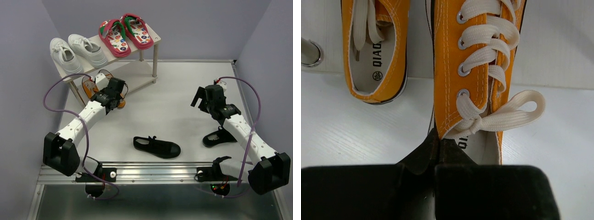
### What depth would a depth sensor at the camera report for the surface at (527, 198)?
0.030 m

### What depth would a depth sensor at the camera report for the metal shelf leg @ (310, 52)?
0.192 m

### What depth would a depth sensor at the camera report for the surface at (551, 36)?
0.272 m

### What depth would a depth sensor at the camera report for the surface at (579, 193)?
0.363 m

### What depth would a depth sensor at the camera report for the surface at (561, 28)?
0.275 m

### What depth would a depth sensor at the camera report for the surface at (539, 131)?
0.343 m

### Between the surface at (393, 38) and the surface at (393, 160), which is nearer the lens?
the surface at (393, 38)

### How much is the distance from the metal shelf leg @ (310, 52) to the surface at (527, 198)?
0.243 m

